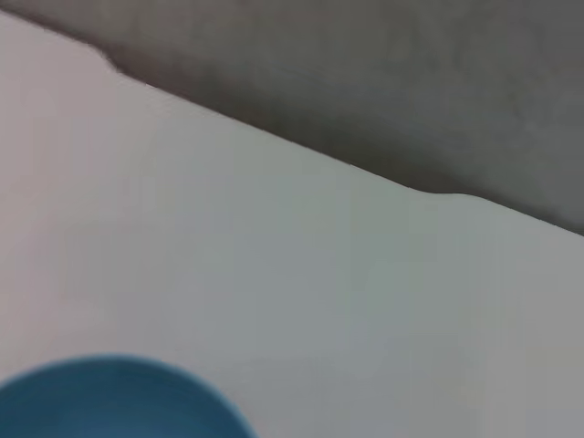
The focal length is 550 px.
For the spot at (338, 330) and the spot at (282, 146), whose distance to the camera is larger?
Options: the spot at (338, 330) | the spot at (282, 146)
Answer:
the spot at (282, 146)
The spot at (329, 246) — depth?
Options: 17 in | 12 in
Answer:
17 in
The spot at (320, 29) and the spot at (537, 326): which is further from the camera?
Options: the spot at (537, 326) | the spot at (320, 29)
Answer:
the spot at (320, 29)
quick q: the spot at (559, 116) under 9 in from the cam?
Options: Yes | No
Answer:
No
what depth is the spot at (296, 75) at
Options: 6 in | 20 in | 11 in | 39 in
Answer:
20 in
Between the spot at (296, 75) and the spot at (282, 146), what's the distance?
Options: 3 in | 8 in | 5 in | 2 in
Answer:
3 in
